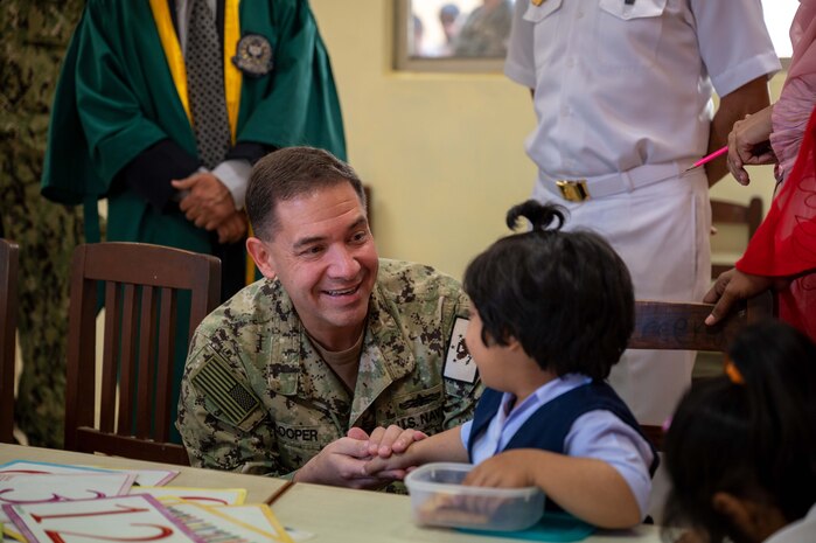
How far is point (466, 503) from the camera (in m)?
1.331
